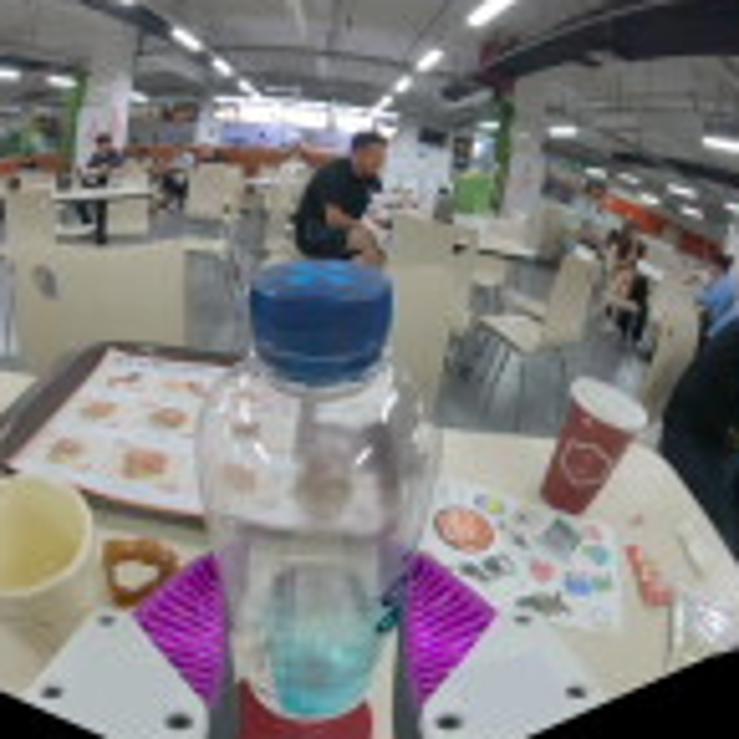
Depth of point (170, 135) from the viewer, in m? 6.213
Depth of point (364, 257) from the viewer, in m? 2.295
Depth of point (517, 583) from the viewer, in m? 0.334
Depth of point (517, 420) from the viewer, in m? 2.225
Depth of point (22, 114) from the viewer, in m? 4.874
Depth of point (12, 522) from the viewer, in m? 0.197
